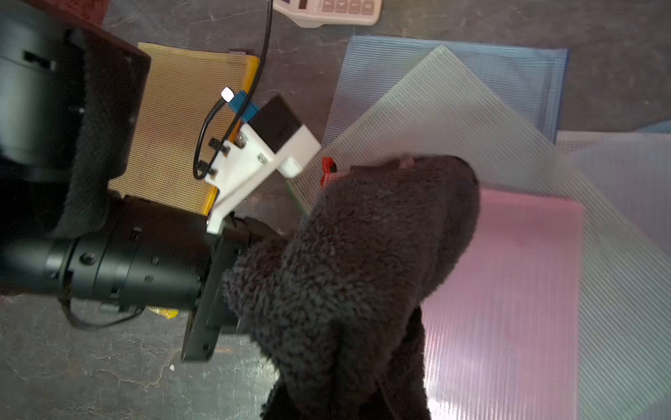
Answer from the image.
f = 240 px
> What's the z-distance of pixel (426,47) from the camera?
11.2 in
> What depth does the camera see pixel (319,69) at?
12.3 in
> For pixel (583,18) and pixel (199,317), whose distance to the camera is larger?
Pixel (583,18)
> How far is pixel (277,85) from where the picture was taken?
12.8 in
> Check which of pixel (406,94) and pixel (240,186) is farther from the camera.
Pixel (406,94)
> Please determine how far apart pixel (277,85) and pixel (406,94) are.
6.8 in
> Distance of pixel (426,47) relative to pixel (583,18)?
6.3 in
